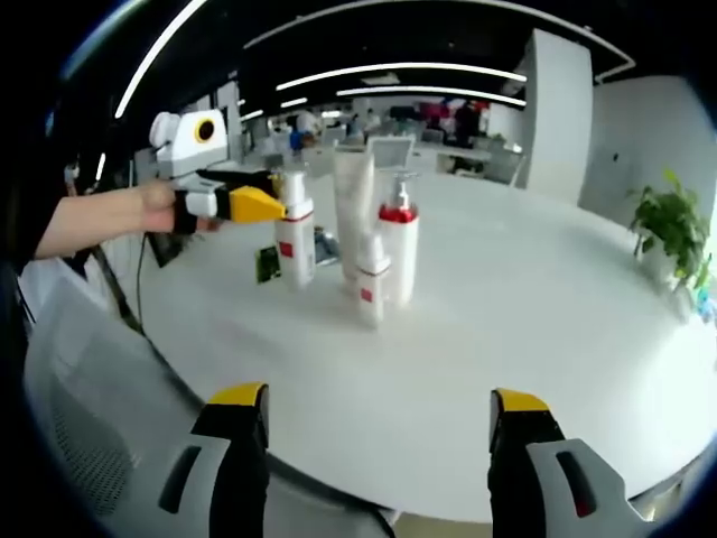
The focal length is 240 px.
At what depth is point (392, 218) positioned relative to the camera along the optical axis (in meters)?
0.231

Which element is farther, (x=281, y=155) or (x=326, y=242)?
(x=281, y=155)

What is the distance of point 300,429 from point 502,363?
8.58 inches

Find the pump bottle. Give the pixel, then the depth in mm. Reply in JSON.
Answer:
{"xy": [398, 249], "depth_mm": 245}

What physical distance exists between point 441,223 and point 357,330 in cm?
35.6

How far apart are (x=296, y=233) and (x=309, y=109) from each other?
535.3 centimetres

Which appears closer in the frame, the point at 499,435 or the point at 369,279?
the point at 499,435

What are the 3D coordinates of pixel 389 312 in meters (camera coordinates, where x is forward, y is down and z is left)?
(0.299, 0.039, -0.021)

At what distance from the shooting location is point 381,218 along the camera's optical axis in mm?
236

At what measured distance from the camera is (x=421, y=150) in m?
2.106

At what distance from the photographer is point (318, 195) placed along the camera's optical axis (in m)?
0.739

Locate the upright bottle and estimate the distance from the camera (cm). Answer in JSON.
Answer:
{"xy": [296, 230], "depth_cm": 17.6}

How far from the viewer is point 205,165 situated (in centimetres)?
17.7

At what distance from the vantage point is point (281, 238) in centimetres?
18.3

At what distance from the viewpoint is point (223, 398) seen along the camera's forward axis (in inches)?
3.12

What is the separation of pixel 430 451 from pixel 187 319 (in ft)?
1.211

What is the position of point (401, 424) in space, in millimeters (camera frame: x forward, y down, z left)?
(182, 126, -25)

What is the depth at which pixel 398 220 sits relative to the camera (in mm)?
229

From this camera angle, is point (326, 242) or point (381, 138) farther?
point (381, 138)
